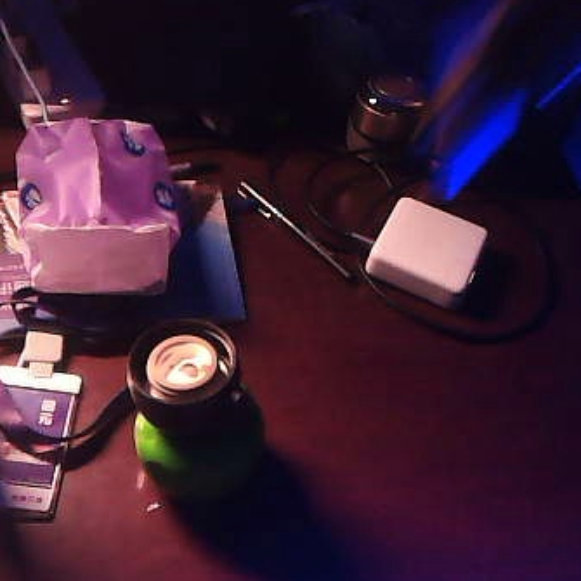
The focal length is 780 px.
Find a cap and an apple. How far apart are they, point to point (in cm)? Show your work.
Cap: at (181, 373), depth ≈ 43.5 cm
Apple: at (200, 455), depth ≈ 45.7 cm
Gap in the image plane ≈ 5.0 cm
Depth gap = 45.7 - 43.5 = 2.2 cm
Straight-line distance = sqrt(gap in the image plane^2 + depth gap^2) = sqrt(5.0^2 + 2.2^2) = 5.5 cm
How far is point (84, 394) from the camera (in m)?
0.554
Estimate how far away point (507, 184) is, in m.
0.730
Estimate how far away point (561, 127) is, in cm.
80.8
